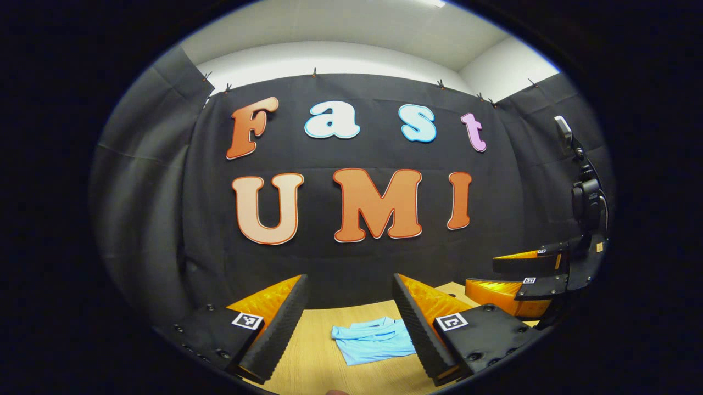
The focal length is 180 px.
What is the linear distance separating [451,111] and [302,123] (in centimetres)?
83.1

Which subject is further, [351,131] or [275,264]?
[351,131]

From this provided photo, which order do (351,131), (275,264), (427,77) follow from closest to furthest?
(275,264) → (351,131) → (427,77)

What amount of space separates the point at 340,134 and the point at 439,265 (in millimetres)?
833

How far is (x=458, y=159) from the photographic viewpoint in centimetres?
75.8

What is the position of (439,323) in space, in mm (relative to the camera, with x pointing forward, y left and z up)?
(55, -41, -65)

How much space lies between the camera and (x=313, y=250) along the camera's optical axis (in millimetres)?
646

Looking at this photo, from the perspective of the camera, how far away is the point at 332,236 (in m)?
0.656

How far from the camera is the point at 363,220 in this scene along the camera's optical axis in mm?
665

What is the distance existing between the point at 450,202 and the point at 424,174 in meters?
0.202

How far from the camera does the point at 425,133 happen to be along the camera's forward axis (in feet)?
2.416

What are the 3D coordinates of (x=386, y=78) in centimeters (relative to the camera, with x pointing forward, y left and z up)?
(75.0, -20.0, 79.1)

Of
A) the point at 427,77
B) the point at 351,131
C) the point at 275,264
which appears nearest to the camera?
the point at 275,264

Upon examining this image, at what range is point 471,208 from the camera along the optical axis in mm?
760

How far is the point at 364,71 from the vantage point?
2.543 ft

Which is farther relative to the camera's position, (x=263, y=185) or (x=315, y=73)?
(x=315, y=73)

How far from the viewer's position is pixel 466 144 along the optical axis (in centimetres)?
77.6

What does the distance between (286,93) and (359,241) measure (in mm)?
892

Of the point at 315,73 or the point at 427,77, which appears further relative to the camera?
the point at 427,77

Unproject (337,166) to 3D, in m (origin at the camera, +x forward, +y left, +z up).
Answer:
(0.674, 0.054, 0.153)

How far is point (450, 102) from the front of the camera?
31.08 inches

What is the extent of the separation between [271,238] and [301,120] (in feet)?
1.950

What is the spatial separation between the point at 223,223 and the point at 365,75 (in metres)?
1.136
